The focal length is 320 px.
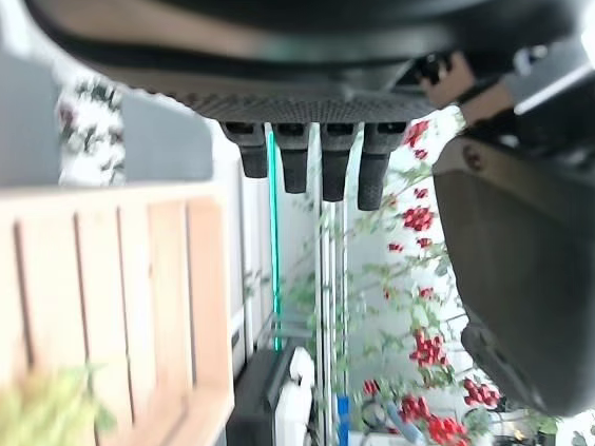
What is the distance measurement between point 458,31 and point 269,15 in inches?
1.10

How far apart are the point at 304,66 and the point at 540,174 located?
43mm

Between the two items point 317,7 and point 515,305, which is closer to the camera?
point 317,7

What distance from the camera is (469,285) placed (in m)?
0.078

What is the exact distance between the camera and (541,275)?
60mm

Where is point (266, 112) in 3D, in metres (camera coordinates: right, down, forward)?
(-0.007, -0.027, 0.078)

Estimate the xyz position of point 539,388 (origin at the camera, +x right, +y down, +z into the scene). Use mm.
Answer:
(54, 37, 70)

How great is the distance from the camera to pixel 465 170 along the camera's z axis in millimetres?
65

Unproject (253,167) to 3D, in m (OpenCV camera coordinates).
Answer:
(-0.020, -0.026, 0.147)

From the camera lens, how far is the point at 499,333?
75 mm

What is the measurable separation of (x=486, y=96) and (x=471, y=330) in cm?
6.2

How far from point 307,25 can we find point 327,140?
80mm

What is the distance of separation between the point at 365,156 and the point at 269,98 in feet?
0.264

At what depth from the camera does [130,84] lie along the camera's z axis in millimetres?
60

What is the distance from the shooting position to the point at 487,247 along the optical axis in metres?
0.068

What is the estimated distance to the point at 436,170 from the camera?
2.88 inches

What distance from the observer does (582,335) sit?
5.9 cm

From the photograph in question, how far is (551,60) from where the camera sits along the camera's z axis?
0.166 feet

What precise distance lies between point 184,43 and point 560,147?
6.2 cm

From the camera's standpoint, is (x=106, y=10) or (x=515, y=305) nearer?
(x=106, y=10)
